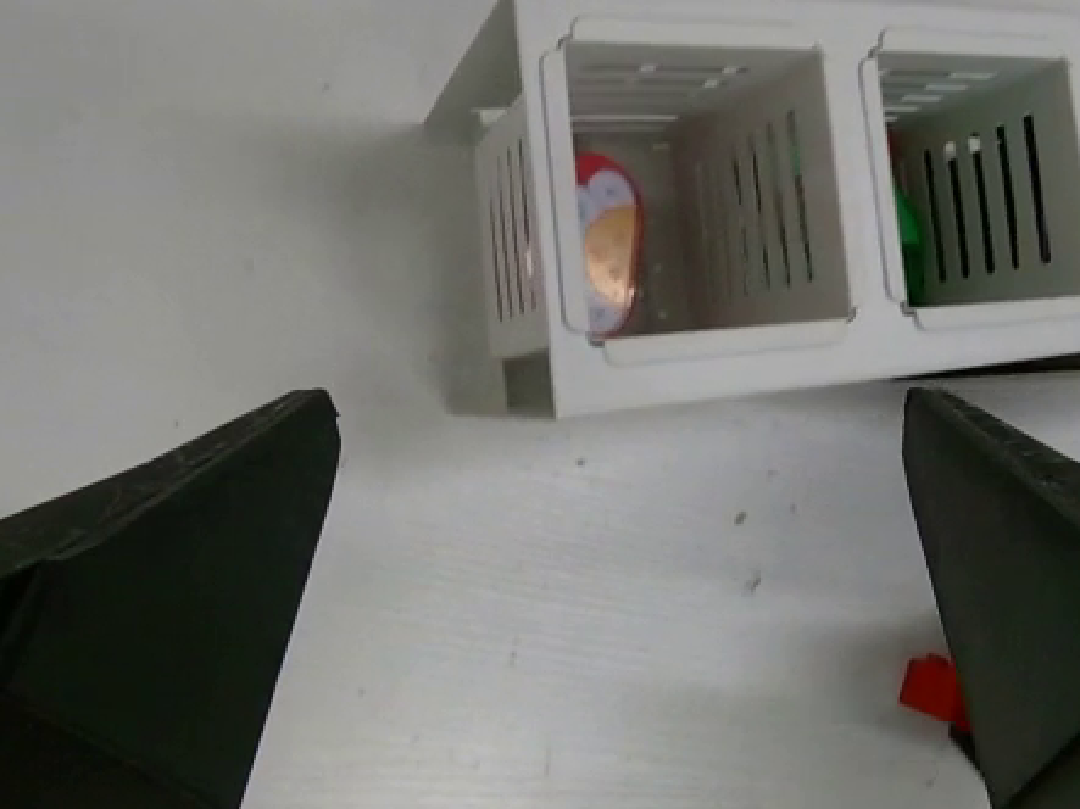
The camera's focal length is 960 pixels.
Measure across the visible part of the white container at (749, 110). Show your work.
Physical span ≈ 10.3 cm
Edges: (752, 0), (797, 385)
Span in pixels = sqrt((797 - 752)^2 + (385 - 0)^2) = 388 px
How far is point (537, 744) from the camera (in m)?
0.34
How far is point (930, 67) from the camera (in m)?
0.29
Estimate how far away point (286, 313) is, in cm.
32.3
